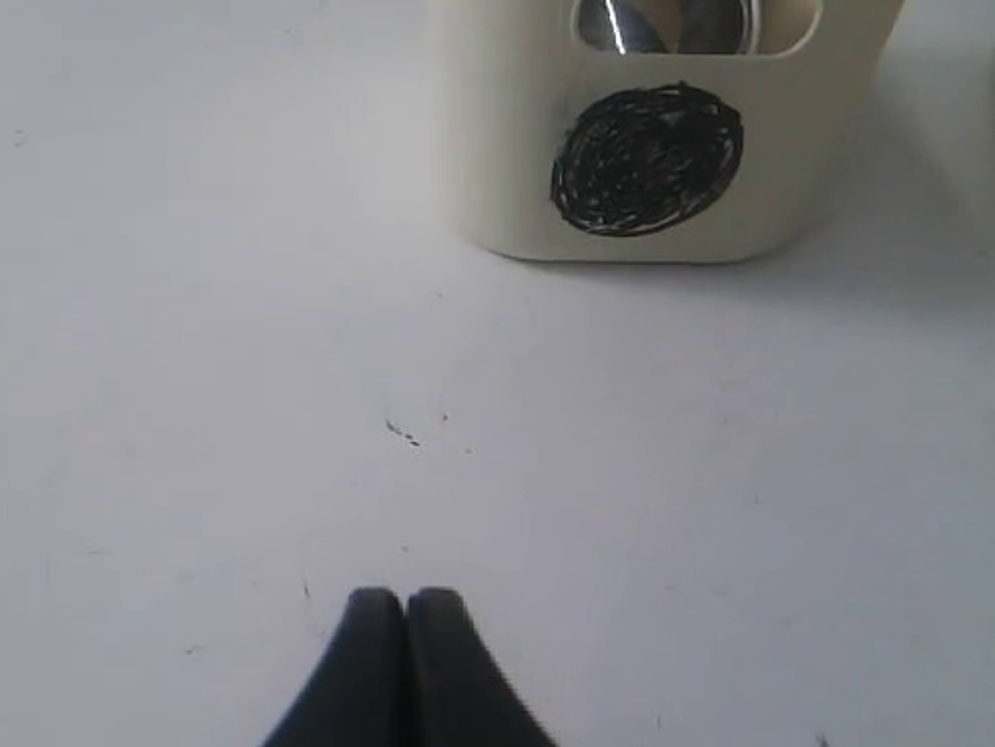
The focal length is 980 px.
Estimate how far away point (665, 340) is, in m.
0.363
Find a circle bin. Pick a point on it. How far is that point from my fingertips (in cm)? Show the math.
Where the fingertips would meet: pixel (403, 660), depth ≈ 12.0 cm
Circle bin: pixel (829, 137), depth ≈ 35.4 cm
Ahead = object depth - fingertip depth = 35.4 - 12.0 = 23.4 cm
Right of the fingertips ≈ 15.4 cm
Down from the fingertips ≈ -12.4 cm
Distance = √(ahead² + right² + down²) = √(23.4² + 15.4² + (-12.4)²) = 30.6 cm
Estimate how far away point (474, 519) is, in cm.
29.5
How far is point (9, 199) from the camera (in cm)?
41.7
